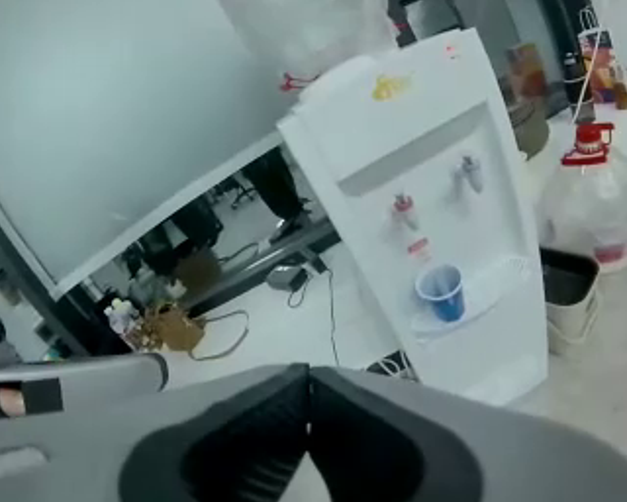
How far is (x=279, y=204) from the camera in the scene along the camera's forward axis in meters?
1.205

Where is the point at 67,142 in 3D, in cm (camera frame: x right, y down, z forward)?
(-90.3, -38.2, 84.7)

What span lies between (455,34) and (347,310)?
692mm

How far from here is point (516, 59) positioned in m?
1.091

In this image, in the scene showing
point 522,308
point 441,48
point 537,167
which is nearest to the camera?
point 441,48

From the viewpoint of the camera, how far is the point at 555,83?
107.3 centimetres

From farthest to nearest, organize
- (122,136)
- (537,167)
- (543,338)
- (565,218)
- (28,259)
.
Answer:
1. (28,259)
2. (122,136)
3. (537,167)
4. (565,218)
5. (543,338)

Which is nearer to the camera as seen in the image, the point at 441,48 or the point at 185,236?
the point at 441,48

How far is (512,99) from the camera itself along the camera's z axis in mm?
1181

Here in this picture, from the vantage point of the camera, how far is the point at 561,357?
26.43 inches

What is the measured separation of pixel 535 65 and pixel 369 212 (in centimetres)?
145.1

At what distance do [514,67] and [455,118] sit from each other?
4.136 ft

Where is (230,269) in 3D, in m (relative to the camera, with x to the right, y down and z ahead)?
(-0.342, 0.080, 1.196)

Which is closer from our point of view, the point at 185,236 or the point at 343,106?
the point at 343,106

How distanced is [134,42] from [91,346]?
125.9 cm

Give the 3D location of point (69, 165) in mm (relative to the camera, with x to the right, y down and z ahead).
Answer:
(-914, -302, 885)

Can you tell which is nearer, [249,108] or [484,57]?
[484,57]

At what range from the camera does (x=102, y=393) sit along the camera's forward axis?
130mm

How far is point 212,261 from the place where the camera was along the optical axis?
4.203 feet

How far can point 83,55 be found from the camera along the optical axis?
73.2 centimetres

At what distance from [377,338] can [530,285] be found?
1.588ft

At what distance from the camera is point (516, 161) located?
0.390m

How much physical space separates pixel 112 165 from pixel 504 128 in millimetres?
1148
